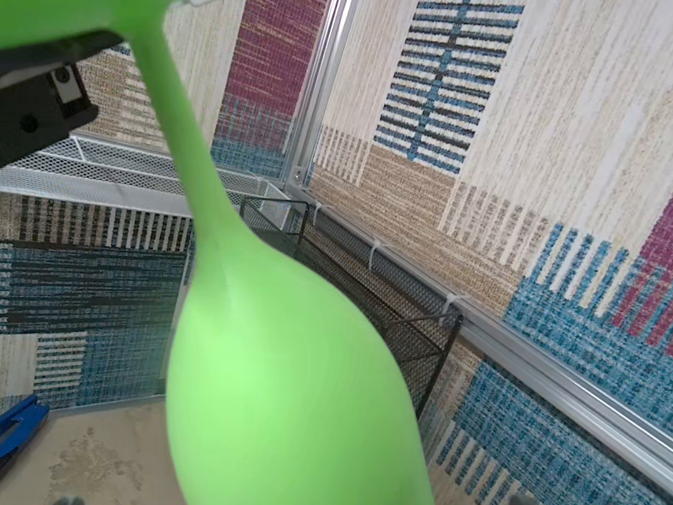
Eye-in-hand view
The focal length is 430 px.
Q: Am I right that the surface at (x=550, y=274) is closer to the camera than the surface at (x=461, y=247), or not?
[1] Yes
[2] No
A: 1
Q: Am I right that the surface at (x=518, y=203) is closer to the camera than the surface at (x=635, y=250), or not?
[1] Yes
[2] No
A: 2
Q: Am I right that the surface at (x=549, y=457) is closer to the camera than the surface at (x=367, y=221), or not?
[1] No
[2] Yes
A: 2
Q: Depth reading at the surface at (x=95, y=499)?
[1] 0.269 metres
[2] 0.519 metres
A: 2
